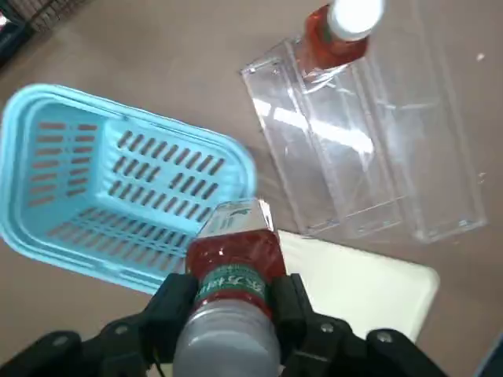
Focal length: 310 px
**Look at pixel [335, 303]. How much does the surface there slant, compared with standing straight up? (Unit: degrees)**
90 degrees

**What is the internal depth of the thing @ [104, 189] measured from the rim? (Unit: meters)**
0.177 m

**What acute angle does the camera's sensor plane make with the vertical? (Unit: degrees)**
78 degrees

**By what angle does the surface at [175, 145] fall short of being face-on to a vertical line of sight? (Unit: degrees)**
2 degrees

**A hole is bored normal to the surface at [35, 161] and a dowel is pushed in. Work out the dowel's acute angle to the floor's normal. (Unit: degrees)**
85 degrees

